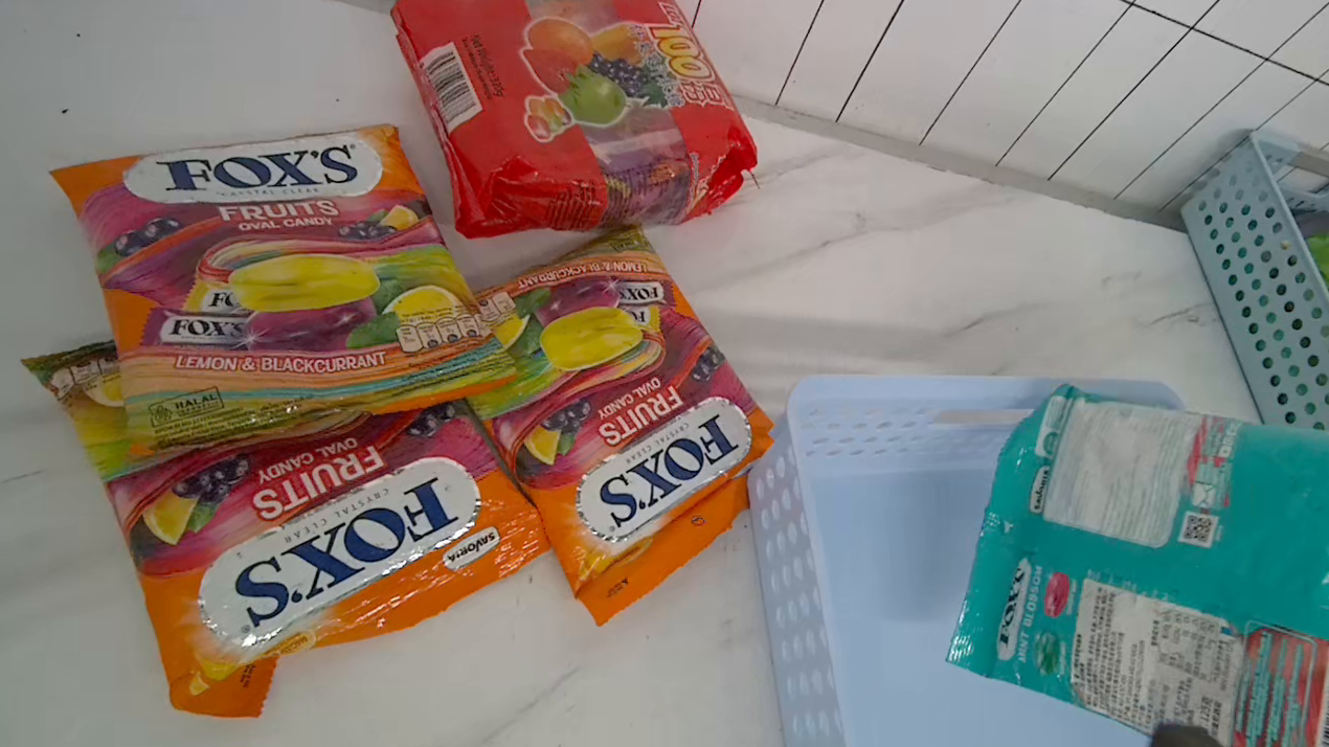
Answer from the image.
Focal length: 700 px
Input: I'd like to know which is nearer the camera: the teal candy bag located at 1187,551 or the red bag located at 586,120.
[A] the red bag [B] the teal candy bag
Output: B
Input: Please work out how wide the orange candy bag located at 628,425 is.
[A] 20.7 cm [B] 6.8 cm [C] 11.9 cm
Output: C
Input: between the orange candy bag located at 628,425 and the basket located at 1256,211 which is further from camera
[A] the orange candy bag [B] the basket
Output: B
